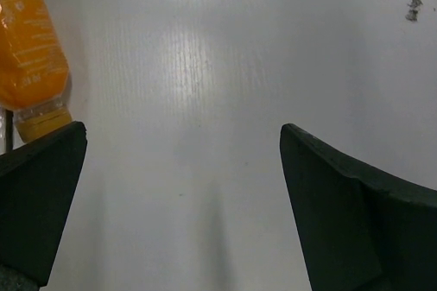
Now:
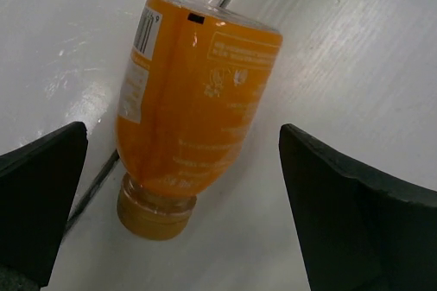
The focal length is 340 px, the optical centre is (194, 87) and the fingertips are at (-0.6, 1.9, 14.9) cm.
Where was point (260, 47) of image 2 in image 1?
out of view
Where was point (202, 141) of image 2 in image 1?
[25, 47]
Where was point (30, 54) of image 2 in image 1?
out of view
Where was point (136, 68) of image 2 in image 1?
out of view
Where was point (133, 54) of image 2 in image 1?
out of view
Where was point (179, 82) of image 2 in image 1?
out of view
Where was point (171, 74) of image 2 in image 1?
out of view
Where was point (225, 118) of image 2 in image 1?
[28, 29]
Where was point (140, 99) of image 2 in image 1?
out of view
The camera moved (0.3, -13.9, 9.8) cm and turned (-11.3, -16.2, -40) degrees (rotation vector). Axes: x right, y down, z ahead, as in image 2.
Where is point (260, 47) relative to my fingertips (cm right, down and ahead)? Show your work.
Match in image 1: out of view, so can't triangulate
Estimated depth ~ 13.2 cm
Right of the camera = (x - centre x) * depth / focal length = (260 - 194) * 13.2 / 340 = 2.6 cm
Down from the camera = (y - centre y) * depth / focal length = (47 - 87) * 13.2 / 340 = -1.6 cm
Offset = (right, down, depth) - fingertips = (2.6, -1.6, 13.2) - (-0.6, 1.9, 14.9) = (3.2, -3.5, -1.7) cm
Between the fingers? no
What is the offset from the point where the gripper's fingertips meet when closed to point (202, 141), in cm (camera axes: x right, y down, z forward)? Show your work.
Match in image 1: (25, 47)
Lens distortion: small
Corrected for the turn = (25, 47) rotated by (11.3, 16.2, 40) degrees = (204, -82)
Parallax in y = -82 - 141 = -223 px
Pixels from centre = -82 - 87 = -169 px
Depth = (focal length * move down - pixels from centre * move ahead) / parallax = (340 * (-13.9) - (-169) * 9.8) / (-223) = (-4726 - (-1656.2)) / (-223) = -3069.8 / (-223) = 13.8 cm
Right of the camera = (x - centre x) * depth / focal length = (202 - 194) * 13.8 / 340 = 0.3 cm
Down from the camera = (y - centre y) * depth / focal length = (141 - 87) * 13.8 / 340 = 2.2 cm
Offset = (right, down, depth) - fingertips = (0.3, 2.2, 13.8) - (-0.6, 1.9, 14.9) = (0.9, 0.3, -1.1) cm
Between the fingers? yes
